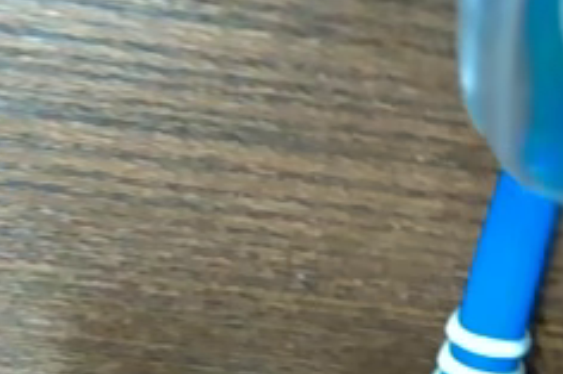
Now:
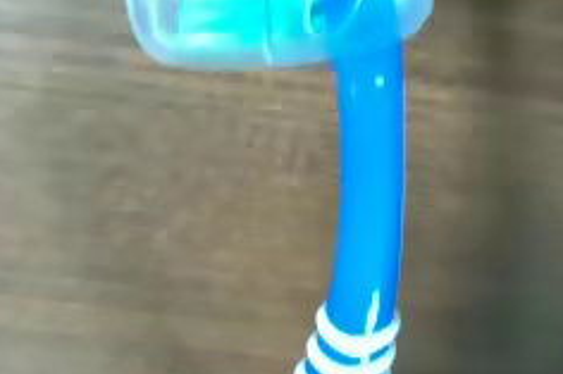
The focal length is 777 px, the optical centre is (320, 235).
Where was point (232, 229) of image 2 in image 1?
[204, 357]
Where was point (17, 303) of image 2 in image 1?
out of view
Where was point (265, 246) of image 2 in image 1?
out of view
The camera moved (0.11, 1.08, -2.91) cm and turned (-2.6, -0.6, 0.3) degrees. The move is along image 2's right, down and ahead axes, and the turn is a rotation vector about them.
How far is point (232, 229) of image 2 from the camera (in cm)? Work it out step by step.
In image 1: (204, 357)
Lens distortion: small
Corrected for the turn = (204, 357) rotated by (2.6, 0.6, -0.3) degrees = (214, 322)
Disparity in y = 322 − 229 = 93 px
Pixels from centre = 322 − 235 = 87 px
Depth = (focal length × move down − pixels from centre × move ahead) / disparity = (777 × 1.08 − 87 × (-2.91)) / 93 = (839.16 − (-253.17)) / 93 = 1092.33 / 93 = 11.7 cm
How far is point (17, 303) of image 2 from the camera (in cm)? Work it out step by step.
In image 1: out of view, so can't triangulate
Estimated depth ≈ 12.7 cm
